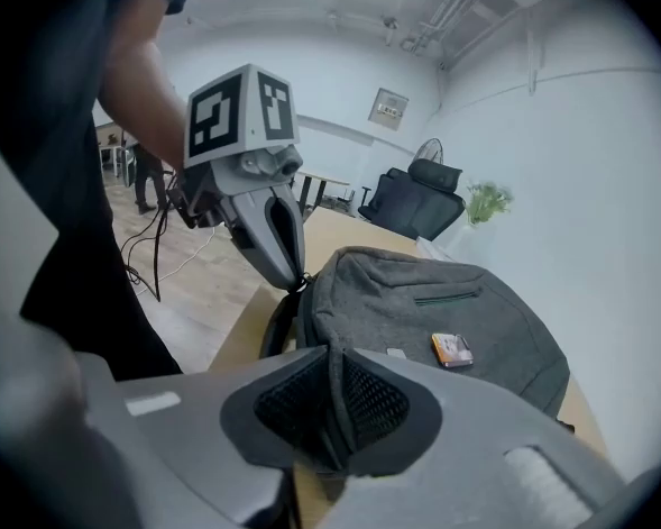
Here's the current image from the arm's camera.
Range to the floor at pixel (184,293)?
Answer:
About 95.3 centimetres.
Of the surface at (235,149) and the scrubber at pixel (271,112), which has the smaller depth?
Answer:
Not in the image.
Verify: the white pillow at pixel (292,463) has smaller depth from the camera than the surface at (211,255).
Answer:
Not found.
how far apart the surface at (449,155) and the surface at (395,363)
Answer:
About 207.2 centimetres.
